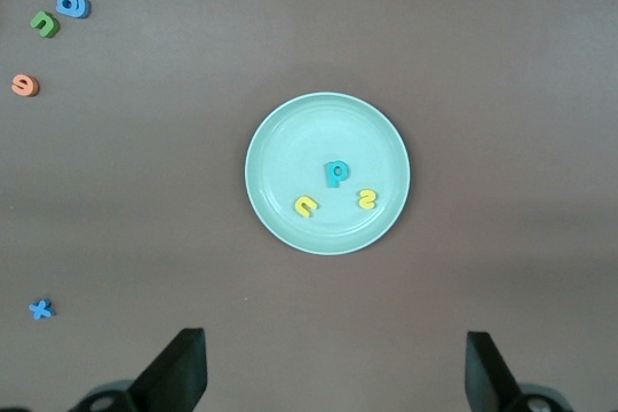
Teleop check: in the wrist view, should I jog up or down to line up with the green plate @ 287,139, and how far?
=> 0.066 m up
How far must the arm move sideways so the gripper is aligned with the green plate @ 287,139?
=> 0.085 m to the left
Would a 0.3 m advance of the TCP along its approach vector fall short of the green plate @ 287,139? Return a boolean.
=> True
